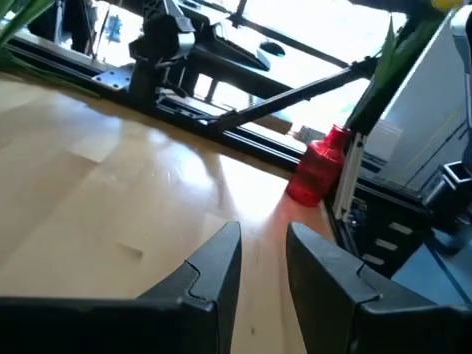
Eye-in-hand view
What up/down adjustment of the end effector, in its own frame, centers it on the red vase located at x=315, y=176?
Down by 9.9 centimetres.
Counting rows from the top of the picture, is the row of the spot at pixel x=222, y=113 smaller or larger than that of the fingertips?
Smaller.
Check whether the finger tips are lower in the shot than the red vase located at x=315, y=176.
Yes.
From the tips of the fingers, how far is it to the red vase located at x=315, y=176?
39.6 centimetres.
